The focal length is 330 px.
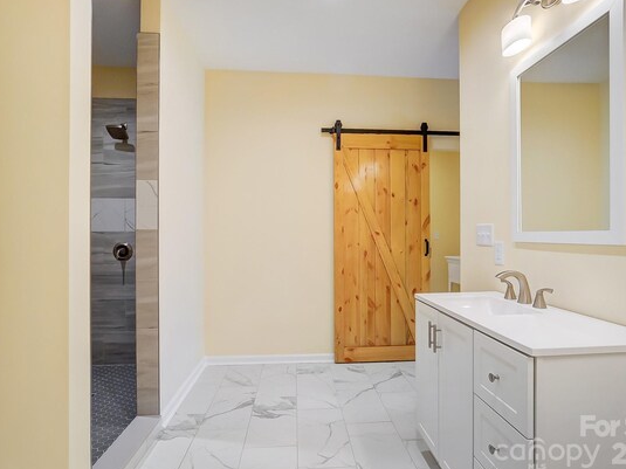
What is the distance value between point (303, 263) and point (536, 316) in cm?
210

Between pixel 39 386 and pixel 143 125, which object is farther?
pixel 143 125

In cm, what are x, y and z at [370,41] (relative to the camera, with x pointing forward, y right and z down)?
(257, 46, -153)

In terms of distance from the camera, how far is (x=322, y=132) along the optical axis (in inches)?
123

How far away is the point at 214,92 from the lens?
308cm

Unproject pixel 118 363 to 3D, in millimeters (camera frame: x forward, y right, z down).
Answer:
(3015, -1754, 1167)

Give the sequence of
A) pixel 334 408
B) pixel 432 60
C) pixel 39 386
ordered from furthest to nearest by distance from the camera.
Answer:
pixel 432 60 > pixel 334 408 > pixel 39 386

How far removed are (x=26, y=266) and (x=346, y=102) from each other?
276cm

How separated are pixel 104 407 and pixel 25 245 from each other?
5.50 feet

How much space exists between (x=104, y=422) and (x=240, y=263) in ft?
4.90

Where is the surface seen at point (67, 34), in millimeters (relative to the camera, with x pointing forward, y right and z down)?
(1089, -791, -646)

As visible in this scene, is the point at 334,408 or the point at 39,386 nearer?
the point at 39,386

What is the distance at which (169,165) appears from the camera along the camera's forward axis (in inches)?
85.6

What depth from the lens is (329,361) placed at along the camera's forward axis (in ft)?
10.1

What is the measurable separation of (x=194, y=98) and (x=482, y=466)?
2994 mm

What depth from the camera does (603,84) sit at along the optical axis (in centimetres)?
114

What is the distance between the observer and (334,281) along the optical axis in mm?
3091

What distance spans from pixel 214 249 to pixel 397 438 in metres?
2.13

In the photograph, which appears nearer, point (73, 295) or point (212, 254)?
point (73, 295)

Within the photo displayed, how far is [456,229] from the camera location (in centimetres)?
382

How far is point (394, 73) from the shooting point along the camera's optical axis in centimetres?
308

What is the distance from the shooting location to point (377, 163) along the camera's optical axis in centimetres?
309

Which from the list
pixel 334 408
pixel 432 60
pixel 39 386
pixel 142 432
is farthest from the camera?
pixel 432 60
